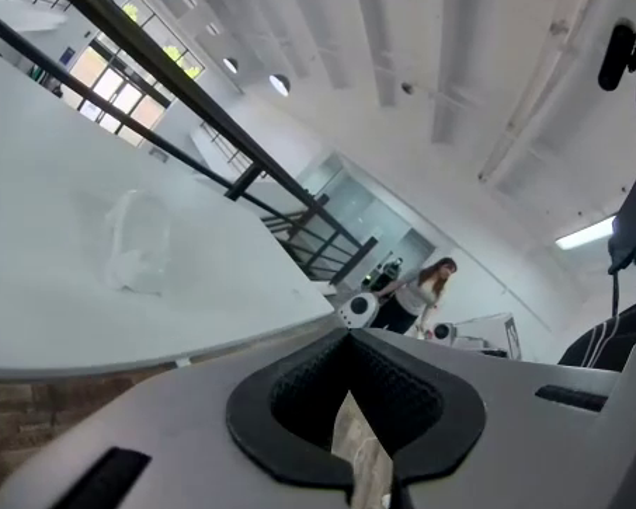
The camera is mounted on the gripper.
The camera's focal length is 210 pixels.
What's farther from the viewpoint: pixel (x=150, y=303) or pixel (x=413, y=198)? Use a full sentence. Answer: As for pixel (x=150, y=303) and pixel (x=413, y=198), the farther away is pixel (x=413, y=198).
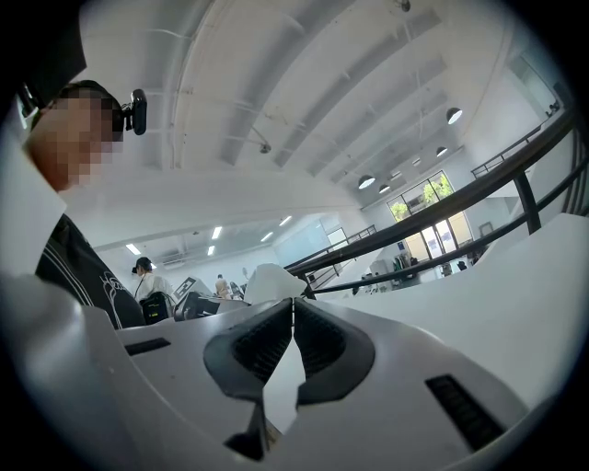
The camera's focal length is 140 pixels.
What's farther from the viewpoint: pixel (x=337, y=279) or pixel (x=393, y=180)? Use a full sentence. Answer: As for pixel (x=337, y=279) and pixel (x=393, y=180), the farther away is pixel (x=393, y=180).
